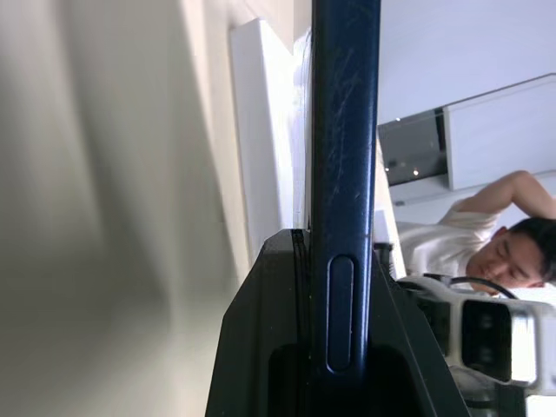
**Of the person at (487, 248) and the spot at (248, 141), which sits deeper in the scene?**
the person at (487, 248)

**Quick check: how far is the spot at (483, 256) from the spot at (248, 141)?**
approximately 946 millimetres

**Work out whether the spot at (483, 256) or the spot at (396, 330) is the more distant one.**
the spot at (483, 256)

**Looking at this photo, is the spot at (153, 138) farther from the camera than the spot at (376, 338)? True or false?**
true

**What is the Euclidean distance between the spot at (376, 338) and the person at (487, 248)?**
approximately 1039 millimetres

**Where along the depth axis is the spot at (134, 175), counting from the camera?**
approximately 125 millimetres

